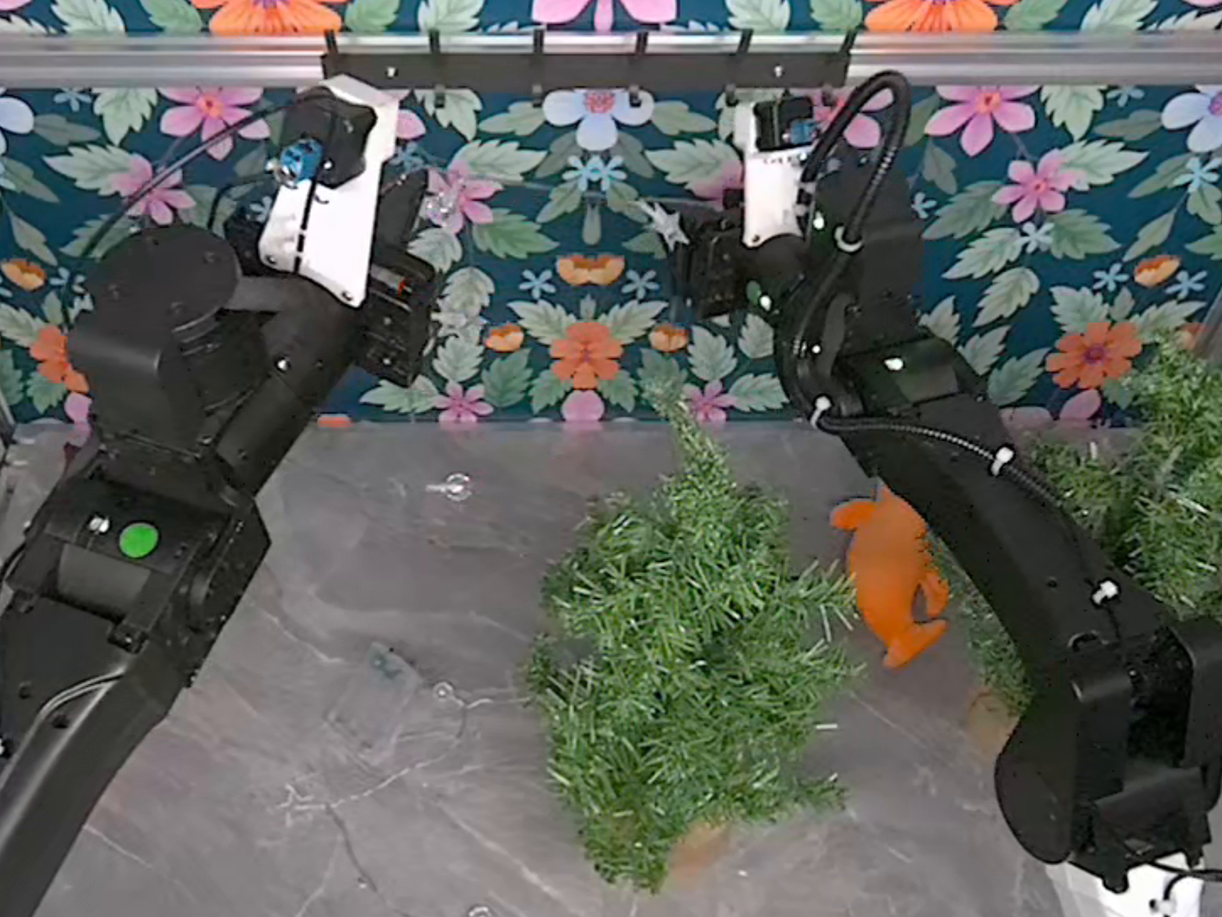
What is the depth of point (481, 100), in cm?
99.4
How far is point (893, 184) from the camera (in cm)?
73.4
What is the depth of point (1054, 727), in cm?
59.9
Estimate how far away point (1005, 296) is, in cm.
115.1
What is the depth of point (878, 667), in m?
1.041
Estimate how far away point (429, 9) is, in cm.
93.4
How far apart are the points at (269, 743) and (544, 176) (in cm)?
52.9
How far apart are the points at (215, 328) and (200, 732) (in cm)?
62.0
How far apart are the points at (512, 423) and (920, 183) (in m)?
0.444
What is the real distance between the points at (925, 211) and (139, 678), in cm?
85.4
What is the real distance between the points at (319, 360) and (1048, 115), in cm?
74.0
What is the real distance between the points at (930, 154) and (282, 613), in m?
0.681
